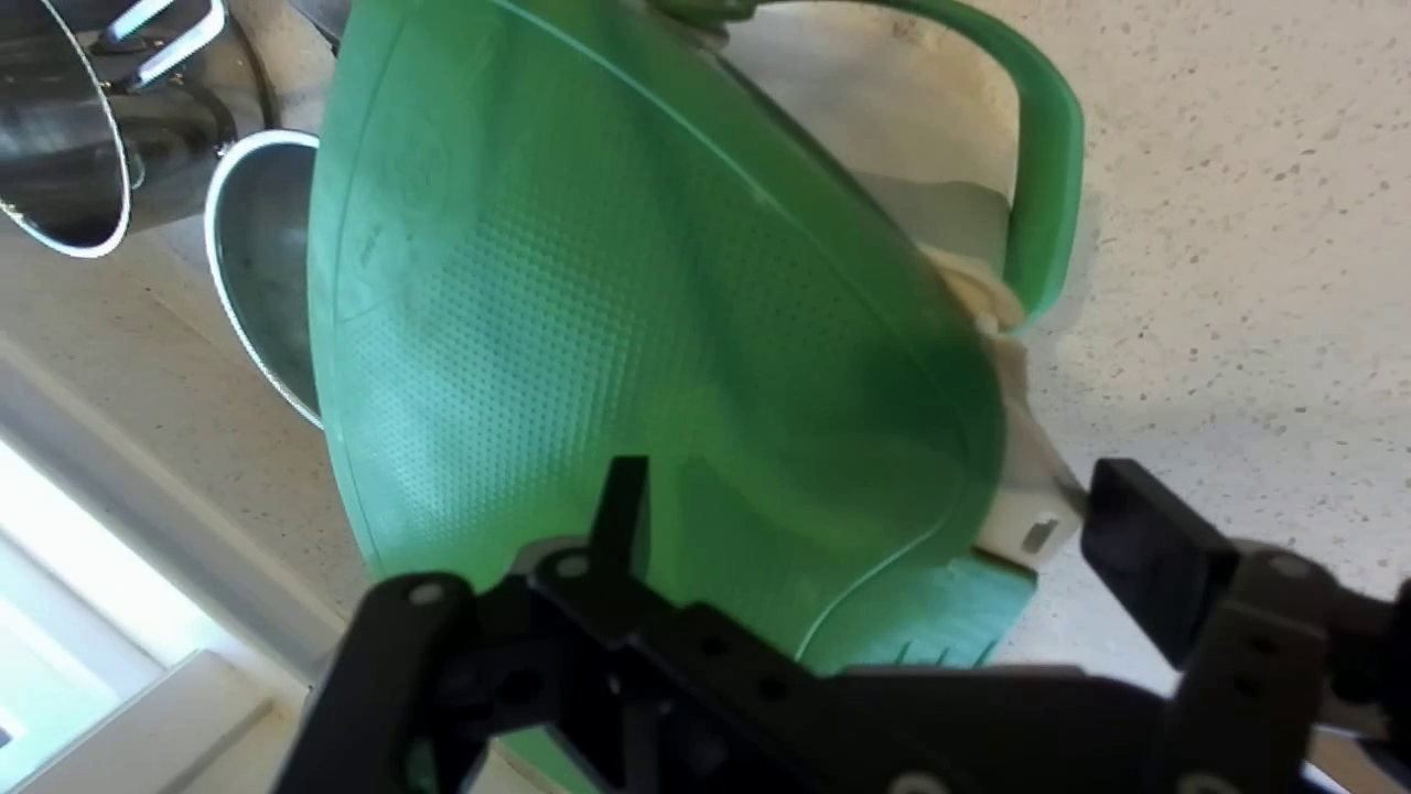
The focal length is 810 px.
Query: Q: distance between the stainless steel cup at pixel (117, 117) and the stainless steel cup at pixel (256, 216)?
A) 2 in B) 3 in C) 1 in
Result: B) 3 in
